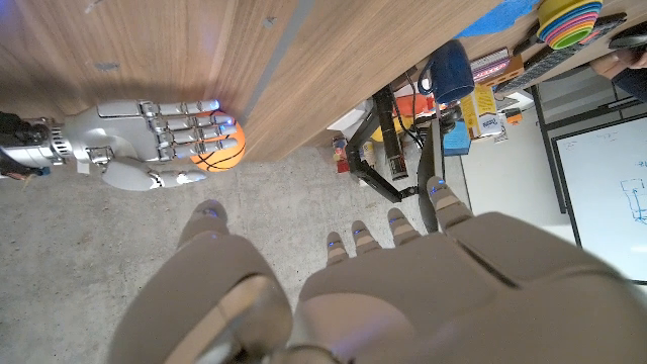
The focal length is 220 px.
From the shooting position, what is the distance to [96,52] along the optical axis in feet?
0.911

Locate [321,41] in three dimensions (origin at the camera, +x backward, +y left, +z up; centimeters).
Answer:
(-33.0, 0.4, 20.5)

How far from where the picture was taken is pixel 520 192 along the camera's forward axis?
1.724 metres

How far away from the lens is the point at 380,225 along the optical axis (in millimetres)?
1294

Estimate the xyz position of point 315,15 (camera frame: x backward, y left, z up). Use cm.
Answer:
(-28.3, 1.1, 20.6)

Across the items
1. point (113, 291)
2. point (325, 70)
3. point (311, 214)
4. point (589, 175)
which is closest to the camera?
point (325, 70)

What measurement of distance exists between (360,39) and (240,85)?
214 mm

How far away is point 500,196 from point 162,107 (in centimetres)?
225.6

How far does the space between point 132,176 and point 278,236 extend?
668 millimetres

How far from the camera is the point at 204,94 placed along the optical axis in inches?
15.71

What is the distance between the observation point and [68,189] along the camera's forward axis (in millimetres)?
613

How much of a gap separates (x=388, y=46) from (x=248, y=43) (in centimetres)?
22.0

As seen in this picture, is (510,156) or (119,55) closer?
(119,55)

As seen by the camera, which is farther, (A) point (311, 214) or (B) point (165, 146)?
(A) point (311, 214)

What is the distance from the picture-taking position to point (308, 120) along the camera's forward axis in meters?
0.603

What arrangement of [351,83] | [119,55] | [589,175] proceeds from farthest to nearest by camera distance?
[589,175]
[351,83]
[119,55]

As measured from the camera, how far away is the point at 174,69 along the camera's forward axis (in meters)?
0.328

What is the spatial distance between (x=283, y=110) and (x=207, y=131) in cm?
18.8

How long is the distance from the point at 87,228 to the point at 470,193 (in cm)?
240.8

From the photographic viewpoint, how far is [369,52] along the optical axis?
1.215ft

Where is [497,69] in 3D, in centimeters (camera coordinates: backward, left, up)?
(-58.3, -45.1, 29.6)

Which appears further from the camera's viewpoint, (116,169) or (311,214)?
(311,214)

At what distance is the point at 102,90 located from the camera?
13.58 inches
